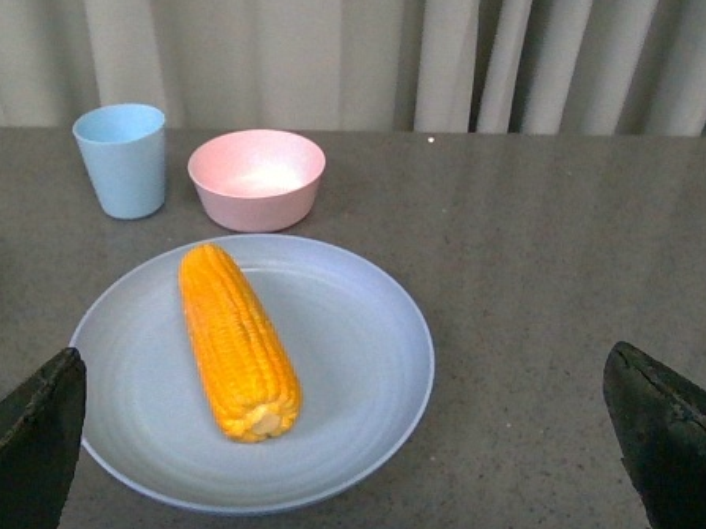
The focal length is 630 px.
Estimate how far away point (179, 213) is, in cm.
57.0
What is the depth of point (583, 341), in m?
0.432
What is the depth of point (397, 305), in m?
0.425
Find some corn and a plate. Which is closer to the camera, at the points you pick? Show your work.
Corn: at (247, 373), depth ≈ 34.7 cm
Plate: at (356, 337), depth ≈ 42.6 cm
Comparison: 34.7 < 42.6
Closer: corn
